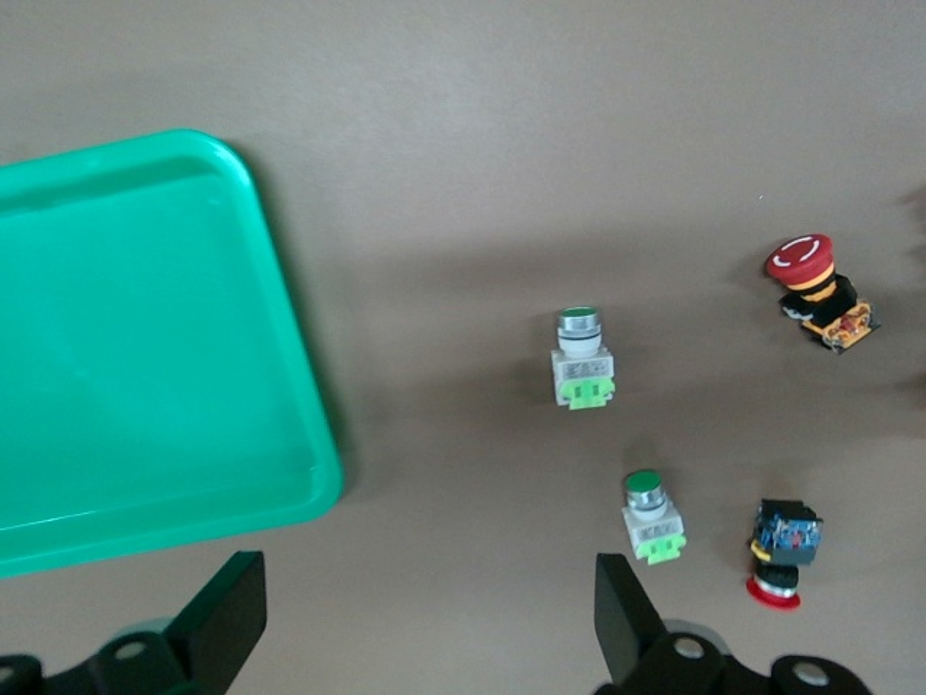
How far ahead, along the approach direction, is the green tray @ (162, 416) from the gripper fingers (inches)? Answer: 9.3 inches.
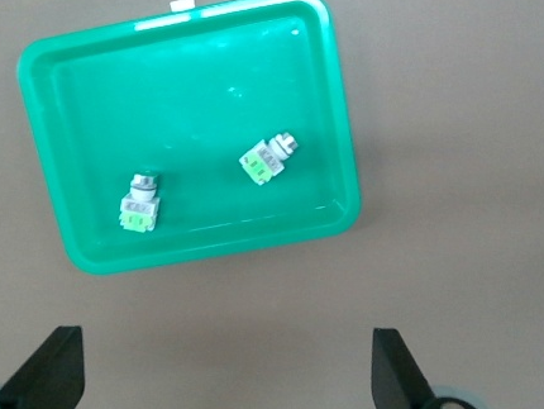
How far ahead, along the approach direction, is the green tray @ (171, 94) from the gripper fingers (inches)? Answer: 15.2 inches.
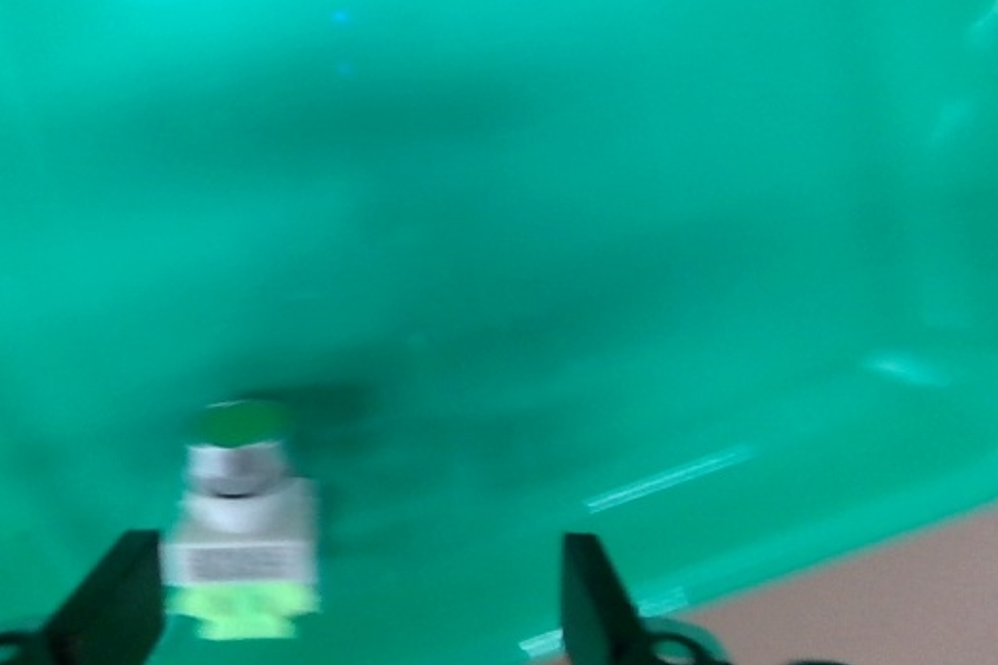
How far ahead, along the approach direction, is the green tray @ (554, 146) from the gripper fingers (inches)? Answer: 1.6 inches.
